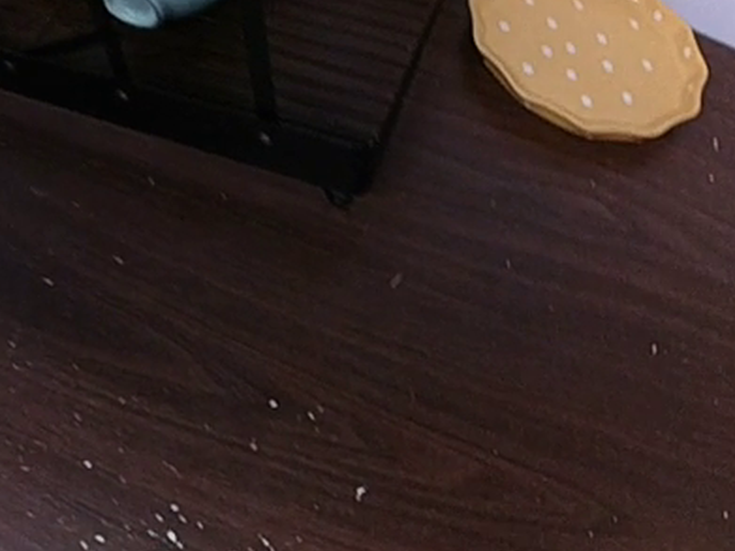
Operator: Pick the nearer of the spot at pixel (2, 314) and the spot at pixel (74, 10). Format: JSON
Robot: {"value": "spot at pixel (2, 314)"}
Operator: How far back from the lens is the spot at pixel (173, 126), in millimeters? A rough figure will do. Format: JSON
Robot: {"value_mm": 365}
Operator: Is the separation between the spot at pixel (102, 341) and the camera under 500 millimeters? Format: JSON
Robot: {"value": true}
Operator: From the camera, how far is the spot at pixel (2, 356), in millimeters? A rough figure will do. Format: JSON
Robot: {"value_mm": 335}
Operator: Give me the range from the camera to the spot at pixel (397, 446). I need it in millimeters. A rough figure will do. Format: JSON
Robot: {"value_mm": 333}
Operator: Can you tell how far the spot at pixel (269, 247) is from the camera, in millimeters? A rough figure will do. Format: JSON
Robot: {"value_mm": 377}
